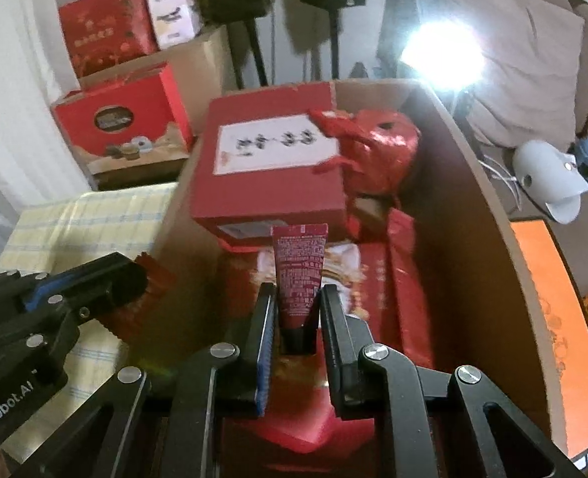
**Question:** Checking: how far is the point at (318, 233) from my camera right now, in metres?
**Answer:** I'd say 0.133 metres.

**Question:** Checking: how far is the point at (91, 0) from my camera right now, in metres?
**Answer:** I'd say 0.421 metres.

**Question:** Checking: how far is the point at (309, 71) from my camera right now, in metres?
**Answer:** I'd say 0.983 metres.

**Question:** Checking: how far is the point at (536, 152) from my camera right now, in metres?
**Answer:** I'd say 0.531 metres.

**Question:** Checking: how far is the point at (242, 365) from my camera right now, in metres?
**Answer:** I'd say 0.079 metres.

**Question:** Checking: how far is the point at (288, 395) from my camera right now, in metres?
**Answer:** I'd say 0.157 metres.

